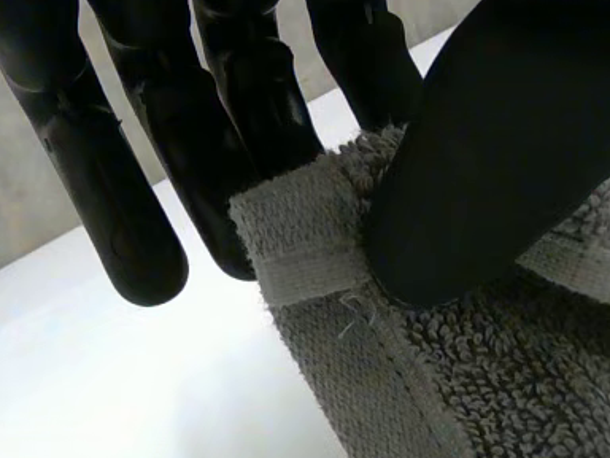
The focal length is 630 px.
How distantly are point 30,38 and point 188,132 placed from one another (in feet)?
0.109

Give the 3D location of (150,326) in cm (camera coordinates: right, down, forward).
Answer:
(-10.2, 6.5, 40.9)

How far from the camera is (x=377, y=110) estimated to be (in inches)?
6.02

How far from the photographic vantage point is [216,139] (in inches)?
5.30

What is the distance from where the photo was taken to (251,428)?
0.922 ft

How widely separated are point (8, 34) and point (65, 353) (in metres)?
0.356

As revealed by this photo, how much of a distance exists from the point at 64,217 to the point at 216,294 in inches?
13.18

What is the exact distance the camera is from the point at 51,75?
0.125 m

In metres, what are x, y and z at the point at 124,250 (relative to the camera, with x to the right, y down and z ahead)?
(-0.036, 0.004, 0.125)

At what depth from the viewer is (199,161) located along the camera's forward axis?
0.436ft

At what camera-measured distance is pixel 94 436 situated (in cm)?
33.2

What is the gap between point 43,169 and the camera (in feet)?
2.127

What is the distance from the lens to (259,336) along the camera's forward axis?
34.2 centimetres

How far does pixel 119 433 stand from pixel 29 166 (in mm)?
404

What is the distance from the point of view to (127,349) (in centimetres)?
39.8

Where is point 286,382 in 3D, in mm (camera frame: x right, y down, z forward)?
(-9, 74, 297)
